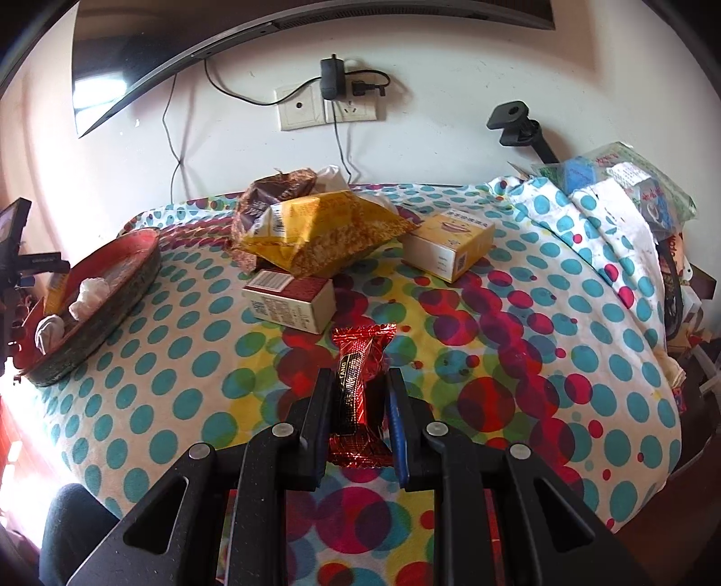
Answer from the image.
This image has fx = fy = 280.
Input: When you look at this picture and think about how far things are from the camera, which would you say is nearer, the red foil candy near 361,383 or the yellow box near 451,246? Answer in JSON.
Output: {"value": "red foil candy"}
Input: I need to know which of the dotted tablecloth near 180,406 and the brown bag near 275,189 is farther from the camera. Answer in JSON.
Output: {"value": "brown bag"}
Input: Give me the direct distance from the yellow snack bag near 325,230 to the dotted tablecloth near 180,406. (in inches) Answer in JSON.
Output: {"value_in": 6.0}
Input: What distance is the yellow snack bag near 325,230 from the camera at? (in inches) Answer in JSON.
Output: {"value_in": 6.9}
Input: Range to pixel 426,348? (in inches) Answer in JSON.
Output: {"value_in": 6.7}
